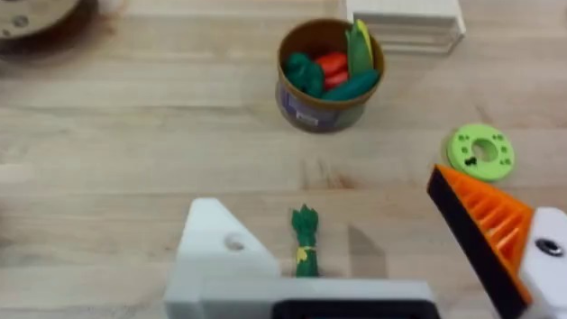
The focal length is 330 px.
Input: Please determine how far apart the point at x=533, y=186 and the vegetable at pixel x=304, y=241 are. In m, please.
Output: 0.344 m
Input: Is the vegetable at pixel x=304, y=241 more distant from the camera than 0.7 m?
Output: no
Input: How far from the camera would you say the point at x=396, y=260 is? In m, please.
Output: 0.425 m
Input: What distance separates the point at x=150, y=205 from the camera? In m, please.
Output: 0.436 m
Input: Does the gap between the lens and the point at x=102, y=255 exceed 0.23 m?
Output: yes
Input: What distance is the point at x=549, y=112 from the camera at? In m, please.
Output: 0.524 m
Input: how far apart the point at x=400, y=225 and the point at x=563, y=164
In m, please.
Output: 0.273 m
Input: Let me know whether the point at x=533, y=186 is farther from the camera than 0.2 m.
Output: yes
